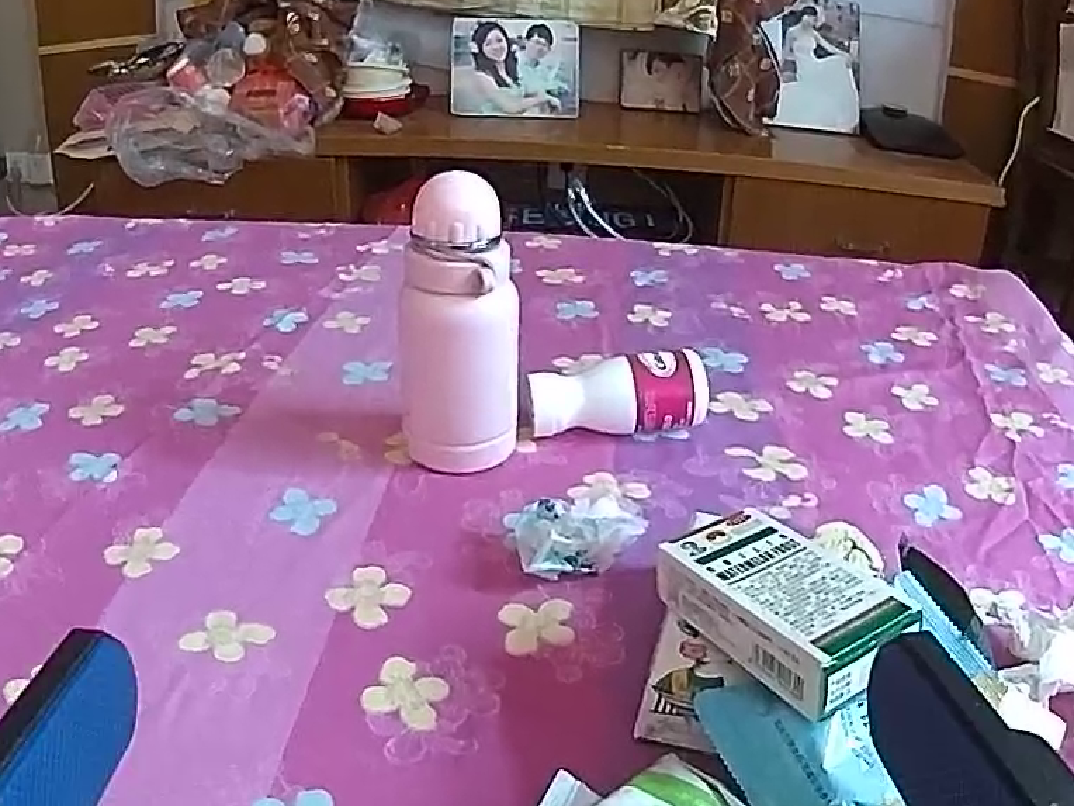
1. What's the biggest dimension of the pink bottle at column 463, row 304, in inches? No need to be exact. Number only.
7
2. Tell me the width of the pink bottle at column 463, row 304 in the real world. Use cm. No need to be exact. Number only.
6
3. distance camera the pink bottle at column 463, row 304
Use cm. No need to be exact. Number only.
45
